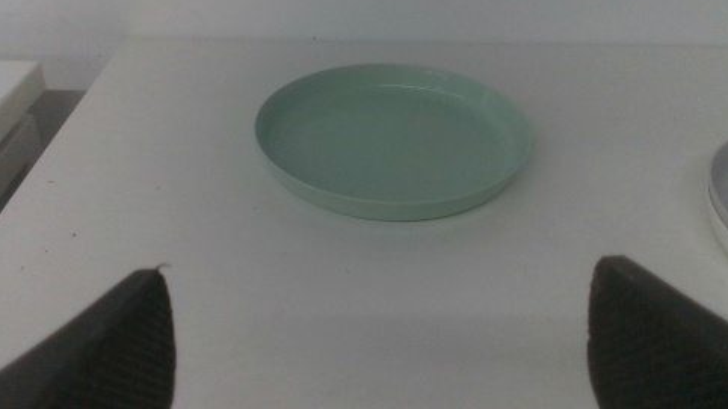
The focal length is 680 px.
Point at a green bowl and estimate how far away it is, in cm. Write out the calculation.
Pixel: (393, 141)
Edges: (259, 142), (532, 142)
Span in the image = 532 − 259 = 273 px
Physical span ≈ 18.4 cm
Depth = focal length × physical span / span in the image = 680 × 18.4 / 273 = 45.8 cm
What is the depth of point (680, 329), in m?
0.09
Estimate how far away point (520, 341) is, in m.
0.33
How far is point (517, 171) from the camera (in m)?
0.42
